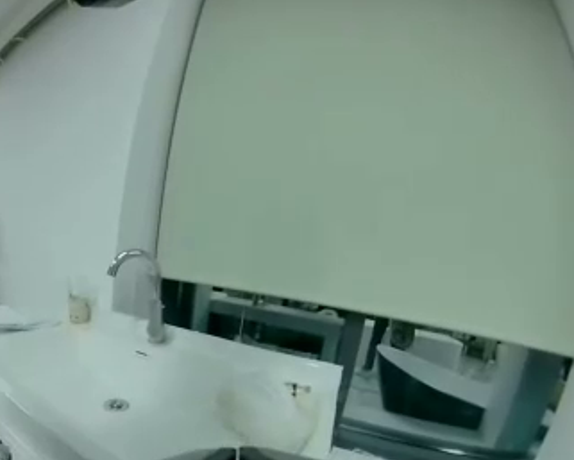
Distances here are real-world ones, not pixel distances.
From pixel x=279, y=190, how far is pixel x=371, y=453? Pixel x=371, y=453 lies at a distance from pixel x=279, y=190 of about 1.004 m.
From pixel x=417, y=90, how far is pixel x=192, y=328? Pixel x=192, y=328 lies at a distance from pixel x=417, y=90 of about 1.393 m.
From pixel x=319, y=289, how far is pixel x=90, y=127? Pixel x=90, y=127 lies at a distance from pixel x=319, y=289 of about 1.069 m.
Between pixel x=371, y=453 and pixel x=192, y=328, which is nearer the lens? Of pixel x=371, y=453 and pixel x=192, y=328, the one nearer the lens is pixel x=371, y=453.
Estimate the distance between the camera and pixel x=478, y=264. The camera depth at pixel x=478, y=264 is 0.743 m.
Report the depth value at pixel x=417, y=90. Pixel x=417, y=90 lies at roughly 0.876 m from the camera.
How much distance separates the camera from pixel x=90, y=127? Looking through the camera, pixel x=90, y=127 is about 0.928 m away.
